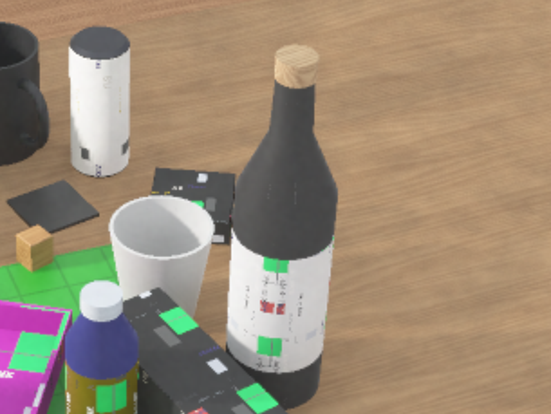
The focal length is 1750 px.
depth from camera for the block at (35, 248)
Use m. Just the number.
1.47
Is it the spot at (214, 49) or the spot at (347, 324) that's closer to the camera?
spot at (347, 324)
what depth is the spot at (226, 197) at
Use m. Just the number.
1.55
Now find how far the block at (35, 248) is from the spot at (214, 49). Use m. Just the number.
0.40
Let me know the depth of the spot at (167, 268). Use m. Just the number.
1.38
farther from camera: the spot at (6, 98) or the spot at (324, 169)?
spot at (6, 98)
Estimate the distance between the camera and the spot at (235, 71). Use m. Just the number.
1.77
